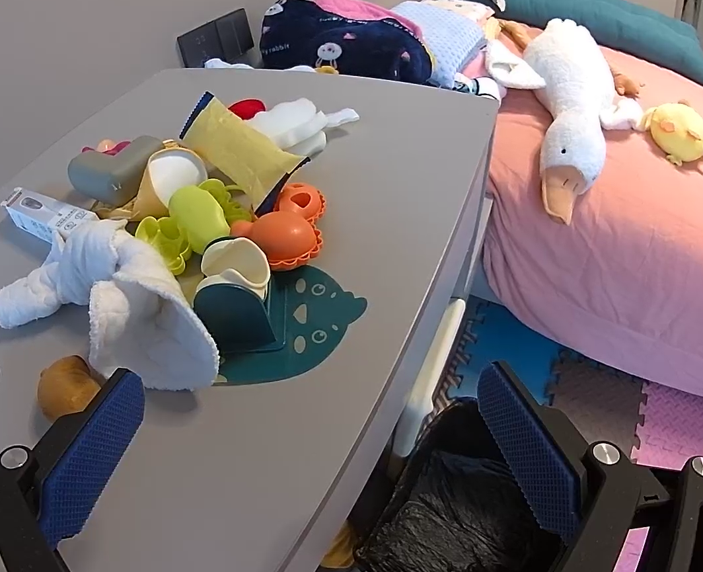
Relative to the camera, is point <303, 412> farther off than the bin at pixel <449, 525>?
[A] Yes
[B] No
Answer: [B] No
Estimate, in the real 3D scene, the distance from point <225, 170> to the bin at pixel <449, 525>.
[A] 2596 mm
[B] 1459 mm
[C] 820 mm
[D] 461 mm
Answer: [C] 820 mm
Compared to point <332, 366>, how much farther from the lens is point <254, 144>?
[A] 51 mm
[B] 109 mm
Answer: [A] 51 mm
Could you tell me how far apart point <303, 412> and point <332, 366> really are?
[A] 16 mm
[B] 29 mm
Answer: [B] 29 mm
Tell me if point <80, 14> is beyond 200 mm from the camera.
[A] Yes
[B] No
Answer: [A] Yes
